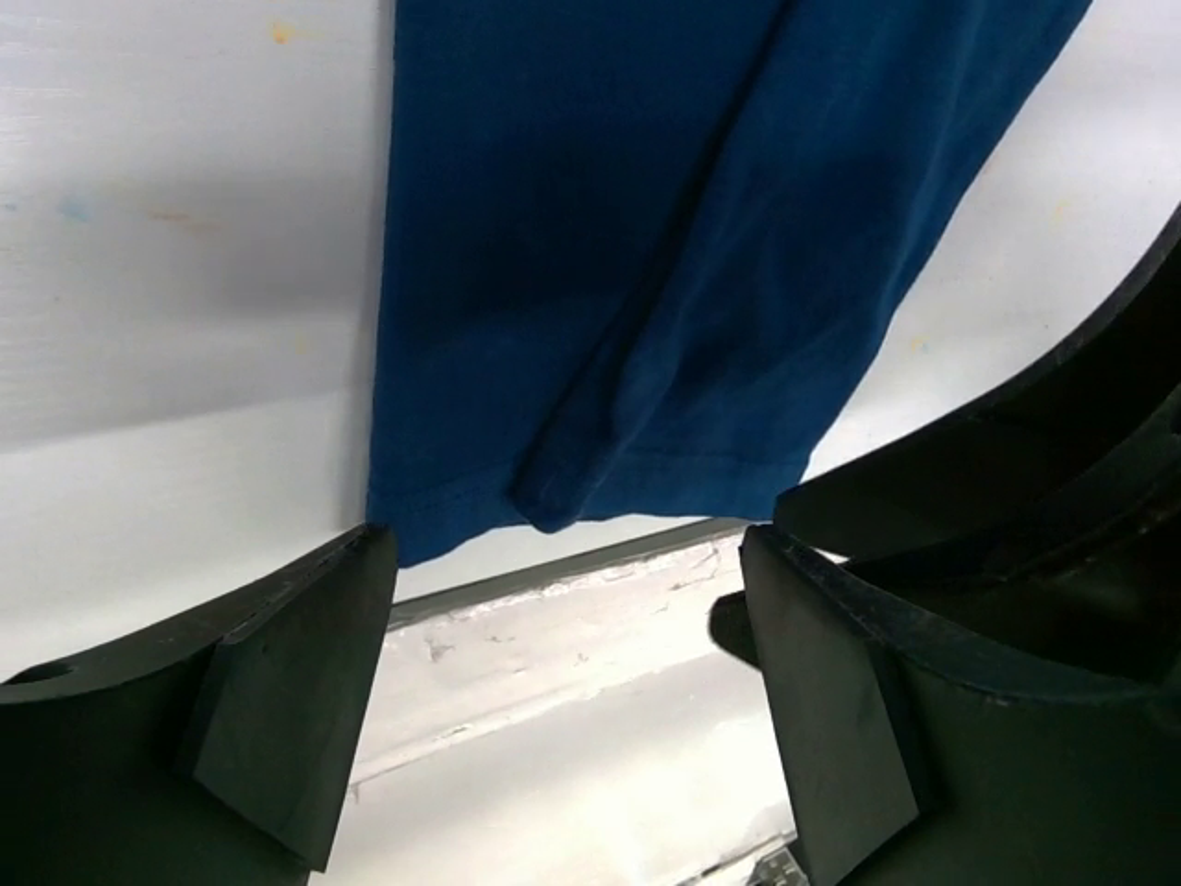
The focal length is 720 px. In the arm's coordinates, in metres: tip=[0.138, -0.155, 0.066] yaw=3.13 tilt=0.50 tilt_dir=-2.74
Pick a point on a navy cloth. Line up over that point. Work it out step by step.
Navy cloth: at (670, 211)
Going straight down, the gripper lands at: (479, 397)
Gap right in the picture ≈ 0.055 m
Gap up in the picture ≈ 0.039 m
Picture right, in the arm's axes = (cos(yaw), sin(yaw)) = (cos(3.13), sin(3.13)) = (-1.000, 0.012)
Picture up, in the arm's axes = (-sin(yaw), cos(yaw)) = (-0.012, -1.000)
Move = gap right · picture right + gap up · picture up = 0.055 · (-1.000, 0.012) + 0.039 · (-0.012, -1.000) = (-0.055, -0.038) m
New position = tip + move = (0.138, -0.155) + (-0.055, -0.038) = (0.083, -0.193) m
Distance to move = √((-0.055)² + (-0.038)²) = 0.067 m
Lined up before moving (within 0.02 m)? 0.067 ≥ 0.02, so no
